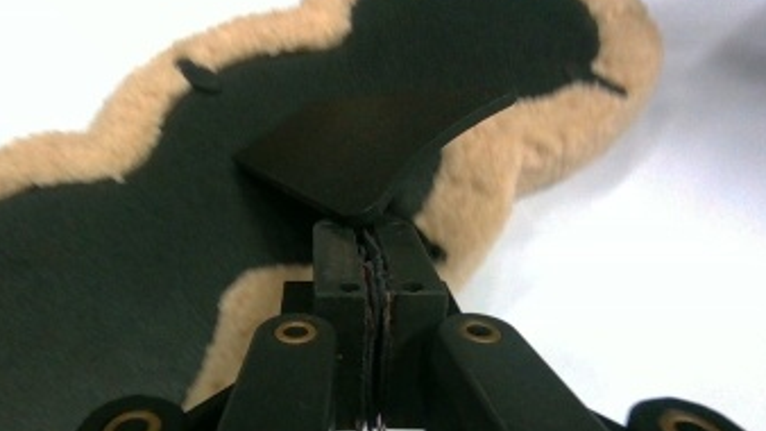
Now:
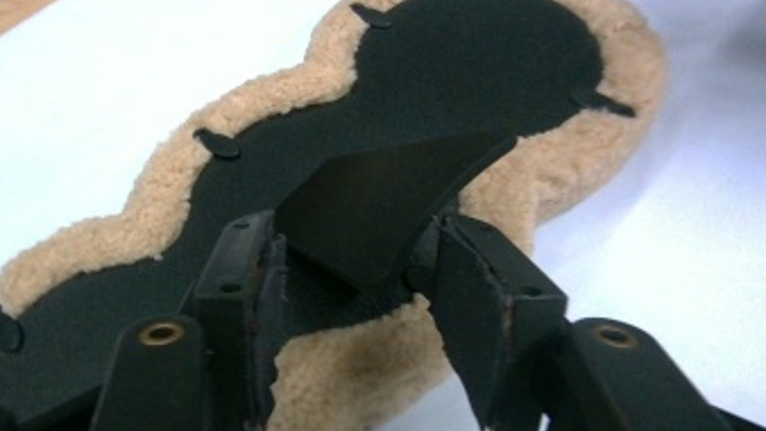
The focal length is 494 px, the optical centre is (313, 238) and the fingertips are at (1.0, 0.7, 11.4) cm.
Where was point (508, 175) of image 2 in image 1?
[495, 135]
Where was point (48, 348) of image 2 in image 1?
out of view
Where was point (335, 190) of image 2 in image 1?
[318, 129]
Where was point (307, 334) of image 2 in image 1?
[265, 267]
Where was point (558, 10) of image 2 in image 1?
out of view
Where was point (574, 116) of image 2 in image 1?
[566, 87]
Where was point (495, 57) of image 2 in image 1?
[493, 25]
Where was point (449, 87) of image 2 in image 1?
[444, 48]
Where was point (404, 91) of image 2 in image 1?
[398, 47]
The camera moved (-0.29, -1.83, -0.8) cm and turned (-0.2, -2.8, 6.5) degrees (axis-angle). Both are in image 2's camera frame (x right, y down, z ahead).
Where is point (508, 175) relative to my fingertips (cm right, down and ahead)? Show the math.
Same point in image 1: (495, 135)
Lens distortion: small
Without the rotation = (495, 135) rotated by (0.2, 2.8, -6.5) degrees = (510, 110)
Parallax in y = 110 - 175 = -65 px
Pixels from centre = 110 - 238 = -128 px
Depth = (focal length · move down - pixels from centre · move ahead) / parallax = (494 · (-1.83) - (-128) · (-0.8)) / (-65) = (-904.02 - 102.4) / (-65) = -1006.42 / (-65) = 15.5 cm
Right of the camera = (x - centre x) · depth / focal length = (508 - 313) · 15.5 / 494 = 6.1 cm
Down from the camera = (y - centre y) · depth / focal length = (175 - 238) · 15.5 / 494 = -2.0 cm
From the fingertips = (right, down, depth) - fingertips = (6.1, -2.0, 15.5) - (1.0, 0.7, 11.4) = (5.1, -2.7, 4.1) cm
Between the fingers? no
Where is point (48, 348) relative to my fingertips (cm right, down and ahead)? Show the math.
Same point in image 1: out of view, so can't triangulate
Depth ≈ 14.8 cm
Right of the camera = (x - centre x) · depth / focal length = (48 - 313) · 14.8 / 494 = -7.9 cm
Down from the camera = (y - centre y) · depth / focal length = (348 - 238) · 14.8 / 494 = 3.3 cm
From the fingertips = (right, down, depth) - fingertips = (-7.9, 3.3, 14.8) - (1.0, 0.7, 11.4) = (-8.9, 2.6, 3.4) cm
Between the fingers? no
